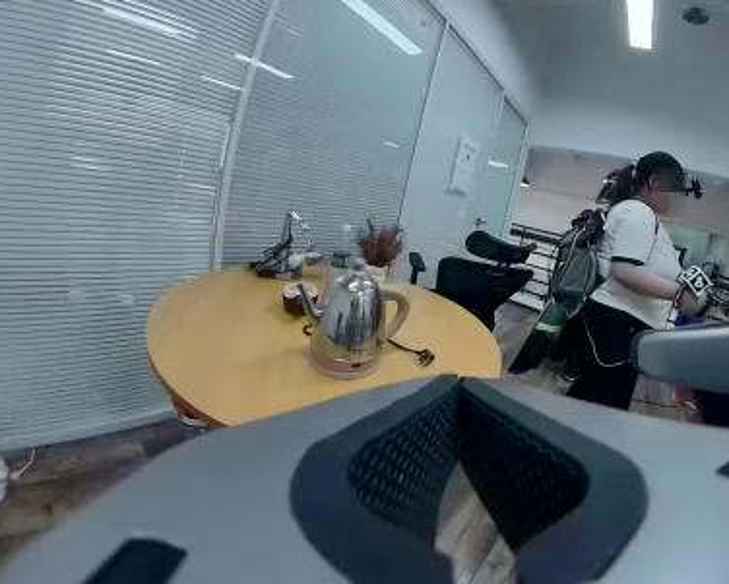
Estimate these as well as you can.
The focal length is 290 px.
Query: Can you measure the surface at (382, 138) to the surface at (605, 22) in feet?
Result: 11 feet
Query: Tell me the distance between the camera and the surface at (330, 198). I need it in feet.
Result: 5 feet
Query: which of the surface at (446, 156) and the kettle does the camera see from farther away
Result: The surface at (446, 156)
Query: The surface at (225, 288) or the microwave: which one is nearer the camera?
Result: Not in frame
